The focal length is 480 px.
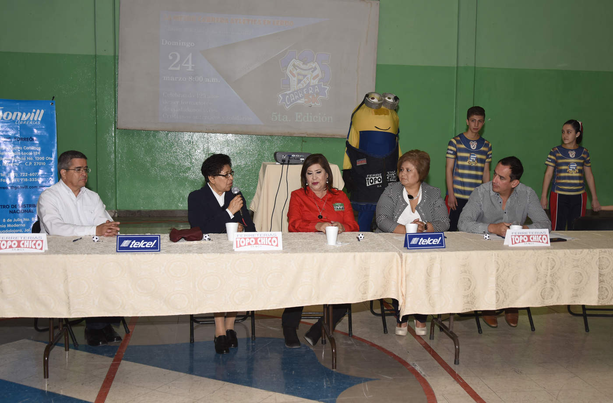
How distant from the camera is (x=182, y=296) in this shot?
215 cm

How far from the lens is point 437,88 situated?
662 cm

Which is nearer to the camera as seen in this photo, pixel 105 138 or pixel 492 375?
pixel 492 375

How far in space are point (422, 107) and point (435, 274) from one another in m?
4.76

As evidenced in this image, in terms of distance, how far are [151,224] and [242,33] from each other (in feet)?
8.79

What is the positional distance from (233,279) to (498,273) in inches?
49.9

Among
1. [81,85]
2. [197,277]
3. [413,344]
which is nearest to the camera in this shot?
[197,277]

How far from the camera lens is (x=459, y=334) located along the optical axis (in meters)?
3.15

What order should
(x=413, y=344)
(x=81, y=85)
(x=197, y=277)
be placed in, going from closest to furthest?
(x=197, y=277) < (x=413, y=344) < (x=81, y=85)

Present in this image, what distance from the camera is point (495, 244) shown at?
2.52 metres

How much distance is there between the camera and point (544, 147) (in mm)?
6785

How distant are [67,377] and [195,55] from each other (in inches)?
179

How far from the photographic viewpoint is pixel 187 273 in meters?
2.15

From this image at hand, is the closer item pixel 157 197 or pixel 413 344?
pixel 413 344

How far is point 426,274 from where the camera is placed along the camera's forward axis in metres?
2.27

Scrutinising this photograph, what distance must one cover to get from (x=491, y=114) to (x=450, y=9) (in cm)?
153

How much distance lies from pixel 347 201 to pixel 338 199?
0.21ft

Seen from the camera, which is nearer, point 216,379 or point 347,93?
point 216,379

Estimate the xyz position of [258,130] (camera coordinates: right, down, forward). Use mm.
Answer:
(-630, -935, 6332)

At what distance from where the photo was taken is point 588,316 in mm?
3520

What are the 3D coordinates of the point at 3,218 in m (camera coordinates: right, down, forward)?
(-2.97, 0.17, 4.72)

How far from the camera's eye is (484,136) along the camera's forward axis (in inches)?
264

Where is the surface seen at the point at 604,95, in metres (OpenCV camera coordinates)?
(4.19, -1.49, 6.77)
